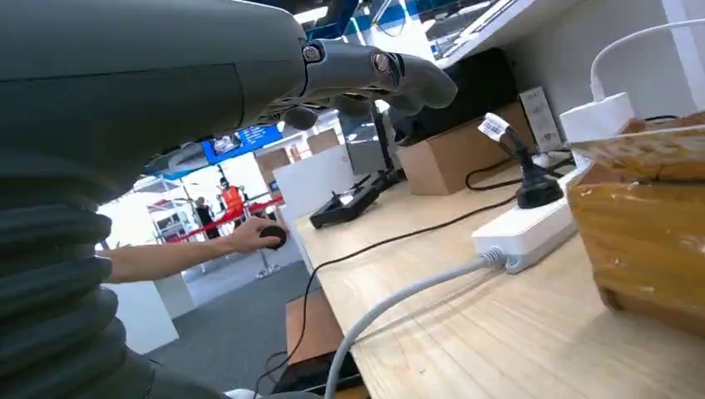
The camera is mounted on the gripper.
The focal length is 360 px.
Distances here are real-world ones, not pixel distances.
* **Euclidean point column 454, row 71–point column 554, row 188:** 45.8 centimetres
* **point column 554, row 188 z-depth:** 30.6 centimetres
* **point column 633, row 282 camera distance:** 16.9 centimetres
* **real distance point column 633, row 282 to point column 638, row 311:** 2.7 centimetres
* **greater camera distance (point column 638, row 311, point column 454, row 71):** Point column 454, row 71
